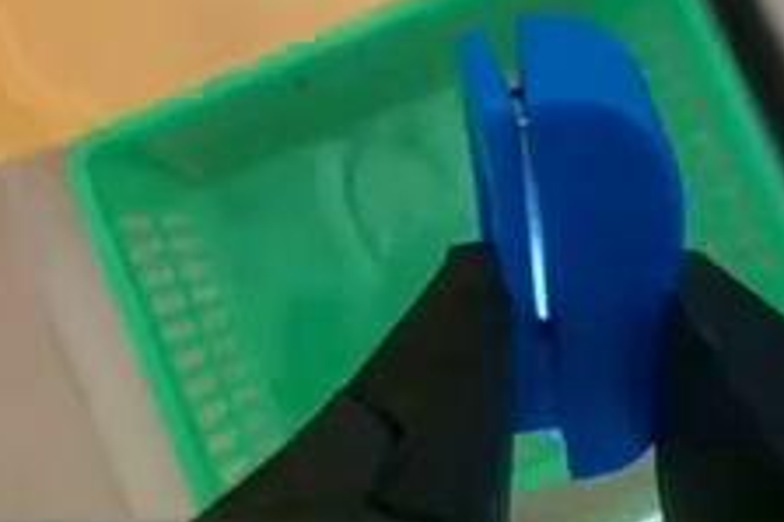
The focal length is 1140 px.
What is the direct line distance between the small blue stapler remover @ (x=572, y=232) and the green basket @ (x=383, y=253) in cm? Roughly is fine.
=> Best guess: 22 centimeters.
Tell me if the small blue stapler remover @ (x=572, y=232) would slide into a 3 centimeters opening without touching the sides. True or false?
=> True
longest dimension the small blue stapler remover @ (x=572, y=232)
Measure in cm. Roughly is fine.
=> About 4 centimeters, I think.
